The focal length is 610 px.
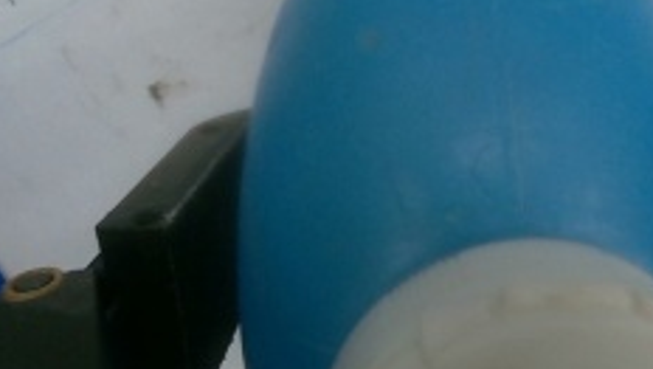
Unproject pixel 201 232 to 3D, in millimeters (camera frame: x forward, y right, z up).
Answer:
(83, -16, -6)

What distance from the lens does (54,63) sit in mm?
223

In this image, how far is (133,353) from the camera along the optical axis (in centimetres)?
8.0

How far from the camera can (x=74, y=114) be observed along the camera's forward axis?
0.745 ft

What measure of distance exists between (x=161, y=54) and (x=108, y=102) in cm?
2.6

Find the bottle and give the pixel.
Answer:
[477,99]

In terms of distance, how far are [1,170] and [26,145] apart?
0.013 meters

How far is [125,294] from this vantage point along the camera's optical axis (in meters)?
0.078

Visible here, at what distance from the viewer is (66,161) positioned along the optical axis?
23.1 cm

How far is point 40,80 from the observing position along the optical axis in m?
0.225

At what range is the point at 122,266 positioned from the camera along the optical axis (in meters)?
0.077

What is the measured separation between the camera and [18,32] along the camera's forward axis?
0.727ft

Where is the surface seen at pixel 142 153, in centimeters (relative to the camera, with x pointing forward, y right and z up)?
(22.8, -6.4, 1.2)
